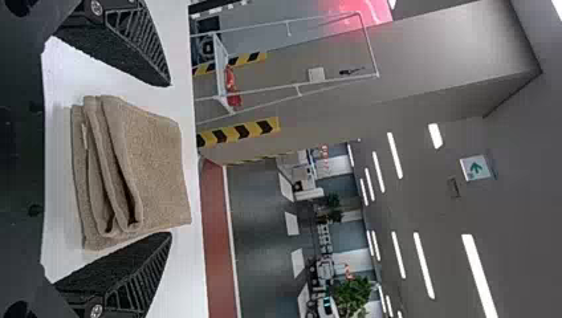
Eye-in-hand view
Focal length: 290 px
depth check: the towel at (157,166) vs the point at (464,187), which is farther the point at (464,187)
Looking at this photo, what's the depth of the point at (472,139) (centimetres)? approx. 310.0 cm
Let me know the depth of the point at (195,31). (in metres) approx. 2.619 m
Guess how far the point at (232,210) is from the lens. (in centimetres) approx. 338.5 cm
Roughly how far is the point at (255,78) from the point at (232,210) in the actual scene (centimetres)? approx. 164.8 cm
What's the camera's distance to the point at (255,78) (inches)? approx. 94.8 in
